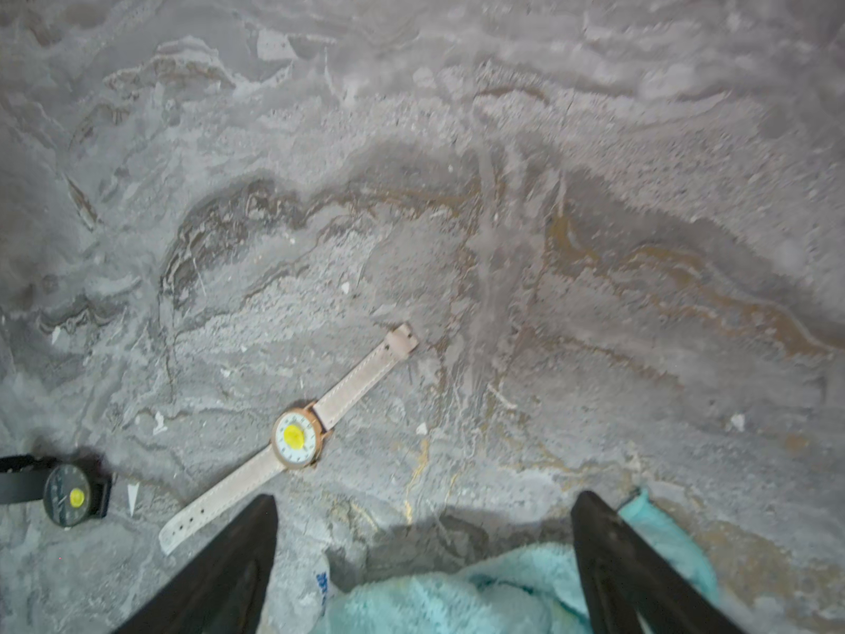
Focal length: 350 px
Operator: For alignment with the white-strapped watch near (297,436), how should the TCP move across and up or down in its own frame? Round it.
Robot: Left 8 centimeters, then down 6 centimeters.
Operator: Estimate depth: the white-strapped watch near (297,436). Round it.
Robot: About 20 centimeters.
